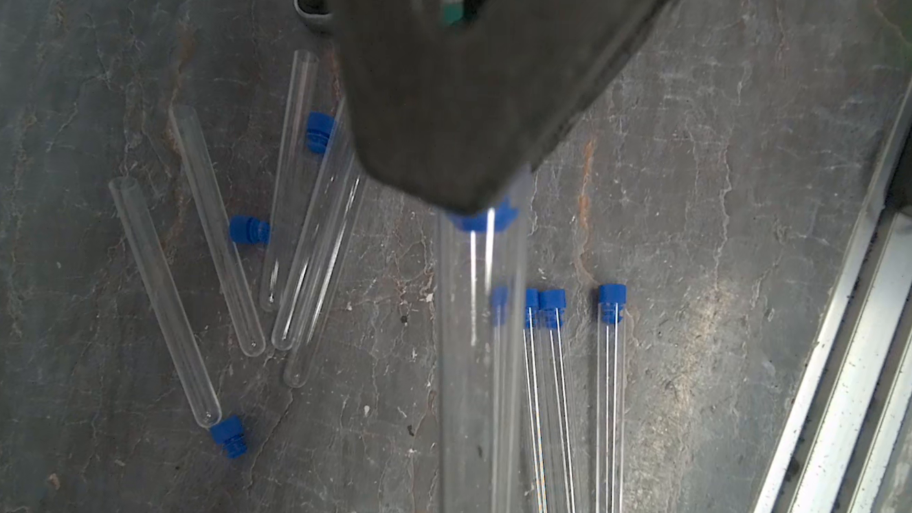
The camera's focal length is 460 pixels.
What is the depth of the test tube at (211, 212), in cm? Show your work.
Actual size ≈ 15.9 cm
Opposite edges: (178, 105), (255, 355)
Size in the image = √((255 - 178)² + (355 - 105)²) = 262 px
Depth = focal length × actual size / size in the image = 460 × 15.9 / 262 = 27.9 cm
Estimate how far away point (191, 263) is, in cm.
28.0
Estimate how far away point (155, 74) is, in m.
0.295
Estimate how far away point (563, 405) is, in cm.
26.4
